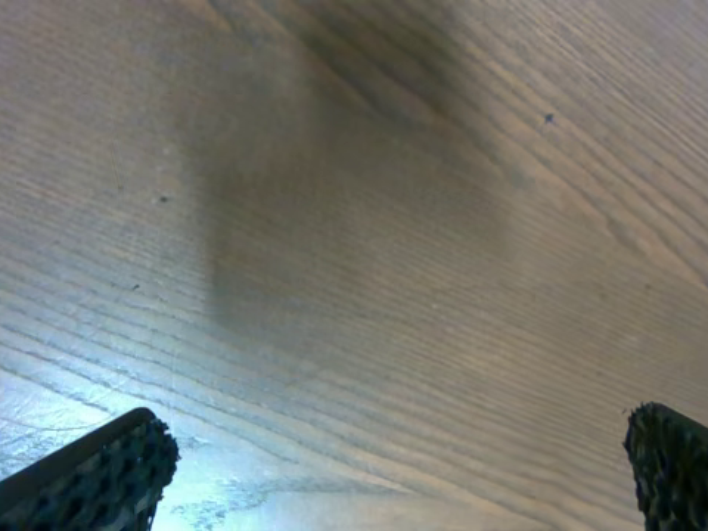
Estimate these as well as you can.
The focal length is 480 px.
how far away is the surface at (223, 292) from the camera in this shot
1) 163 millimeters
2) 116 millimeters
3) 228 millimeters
3
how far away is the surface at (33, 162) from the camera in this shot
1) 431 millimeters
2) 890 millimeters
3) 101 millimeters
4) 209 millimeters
4
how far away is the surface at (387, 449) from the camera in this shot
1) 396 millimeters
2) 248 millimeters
2
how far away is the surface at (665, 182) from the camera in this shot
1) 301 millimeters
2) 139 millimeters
1
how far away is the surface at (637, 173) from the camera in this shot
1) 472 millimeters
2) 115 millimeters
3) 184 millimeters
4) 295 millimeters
4
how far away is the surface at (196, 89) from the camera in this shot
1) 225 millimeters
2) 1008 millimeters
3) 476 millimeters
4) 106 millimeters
1
